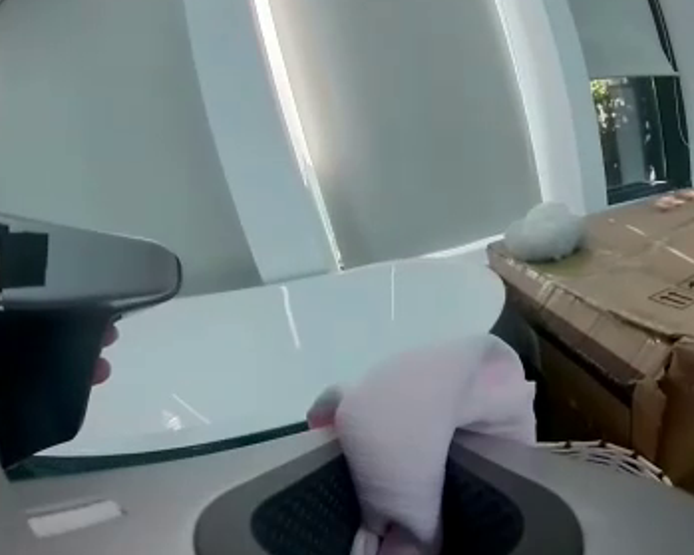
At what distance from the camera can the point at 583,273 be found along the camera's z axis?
1.145 feet

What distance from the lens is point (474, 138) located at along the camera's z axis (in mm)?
847

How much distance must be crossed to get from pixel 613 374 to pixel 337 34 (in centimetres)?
107.1

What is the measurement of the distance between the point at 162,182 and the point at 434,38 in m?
1.007

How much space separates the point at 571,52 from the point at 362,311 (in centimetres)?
91.7

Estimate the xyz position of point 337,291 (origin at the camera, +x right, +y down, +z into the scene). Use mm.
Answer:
(-27, 37, 792)

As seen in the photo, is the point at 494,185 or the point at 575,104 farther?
the point at 494,185

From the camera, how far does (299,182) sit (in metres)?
0.794

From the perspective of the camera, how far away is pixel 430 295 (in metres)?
0.619

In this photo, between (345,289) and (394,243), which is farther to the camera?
(394,243)

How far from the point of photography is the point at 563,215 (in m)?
0.419

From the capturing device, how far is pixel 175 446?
11.15 inches

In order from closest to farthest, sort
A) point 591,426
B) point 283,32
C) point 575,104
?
point 591,426
point 575,104
point 283,32

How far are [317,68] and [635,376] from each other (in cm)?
104.5

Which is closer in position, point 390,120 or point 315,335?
point 315,335

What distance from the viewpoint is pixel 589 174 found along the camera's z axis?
2.166ft

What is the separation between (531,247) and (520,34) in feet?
2.562

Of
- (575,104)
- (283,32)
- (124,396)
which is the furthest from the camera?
(283,32)

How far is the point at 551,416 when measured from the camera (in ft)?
1.326

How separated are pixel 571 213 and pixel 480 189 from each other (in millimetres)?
503

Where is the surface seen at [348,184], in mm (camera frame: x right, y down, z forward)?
(3, -300, 936)

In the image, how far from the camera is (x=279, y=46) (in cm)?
81.0

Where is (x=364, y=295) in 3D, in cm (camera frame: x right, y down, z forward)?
(4.4, 4.5, 74.8)
